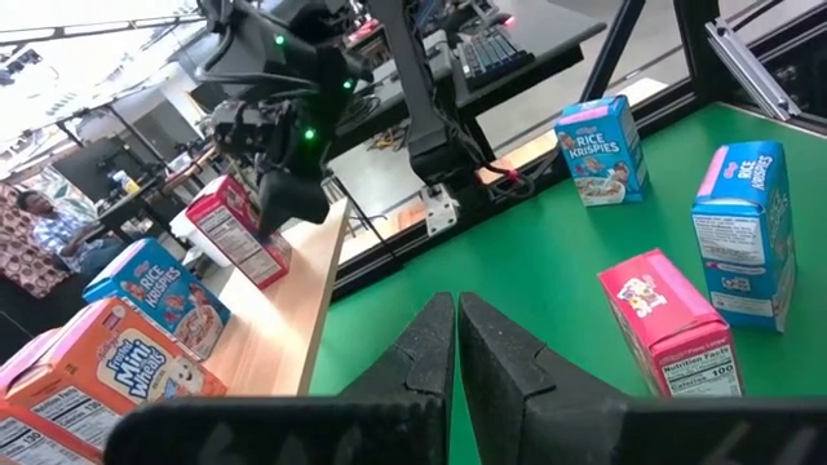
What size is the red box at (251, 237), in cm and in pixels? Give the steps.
True span: about 12.7 cm
Edges: (202, 189), (286, 272)
Span in the image = sqrt((286 - 202)^2 + (272 - 189)^2) = 118 px
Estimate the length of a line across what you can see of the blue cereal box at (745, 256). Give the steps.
True span: about 13.7 cm
Edges: (735, 143), (752, 326)
Span in the image = sqrt((752 - 735)^2 + (326 - 143)^2) = 184 px
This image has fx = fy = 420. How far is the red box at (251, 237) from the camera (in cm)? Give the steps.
Depth = focal length * true span / span in the image = 420 * 12.7 / 118 = 45.2 cm
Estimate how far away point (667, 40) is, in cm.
292.5
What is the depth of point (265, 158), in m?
0.407
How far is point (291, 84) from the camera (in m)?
0.359
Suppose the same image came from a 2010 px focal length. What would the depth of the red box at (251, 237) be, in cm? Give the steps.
Depth = focal length * true span / span in the image = 2010 * 12.7 / 118 = 216.3 cm
